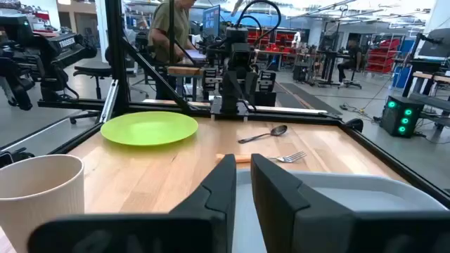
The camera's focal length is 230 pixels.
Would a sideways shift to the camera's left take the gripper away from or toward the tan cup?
Toward

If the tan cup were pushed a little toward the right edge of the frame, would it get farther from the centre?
No

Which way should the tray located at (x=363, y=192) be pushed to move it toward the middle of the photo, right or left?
Left

